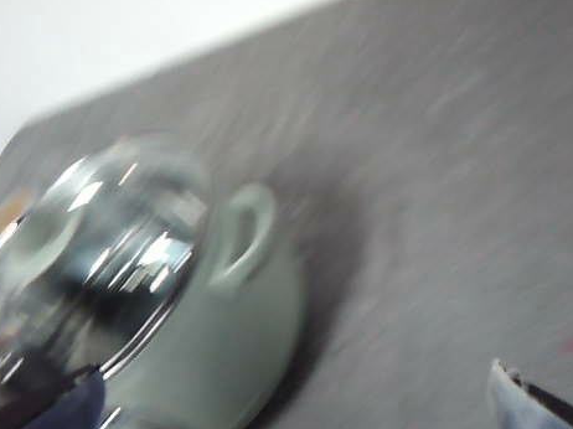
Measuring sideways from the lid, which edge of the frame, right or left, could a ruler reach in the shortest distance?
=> Left.
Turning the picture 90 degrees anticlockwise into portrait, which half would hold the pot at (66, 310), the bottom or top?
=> Bottom.
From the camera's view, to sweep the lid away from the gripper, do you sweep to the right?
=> No.
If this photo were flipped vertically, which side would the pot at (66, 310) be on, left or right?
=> Left.
